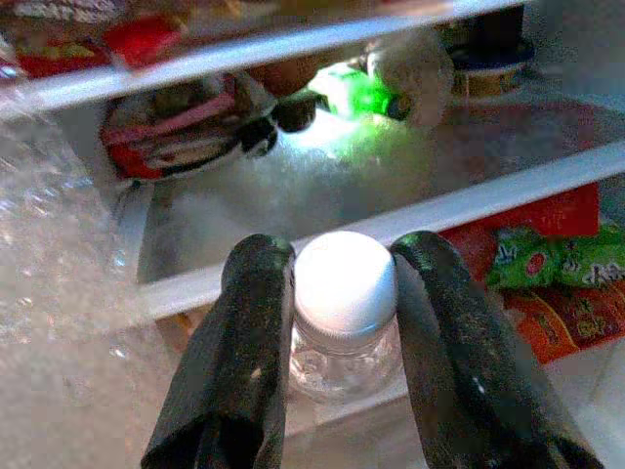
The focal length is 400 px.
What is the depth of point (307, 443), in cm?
48.7
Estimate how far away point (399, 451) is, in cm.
55.7
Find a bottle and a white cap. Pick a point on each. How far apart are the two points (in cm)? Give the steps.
Bottle: at (346, 352), depth ≈ 9.7 cm
White cap: at (346, 282), depth ≈ 9.3 cm
Offset in the image plane ≈ 1.7 cm
Depth offset = 9.7 - 9.3 = 0.4 cm
Total distance = √(offset in the image plane² + depth offset²) = √(1.7² + 0.4²) = 1.7 cm
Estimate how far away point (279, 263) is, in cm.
8.4
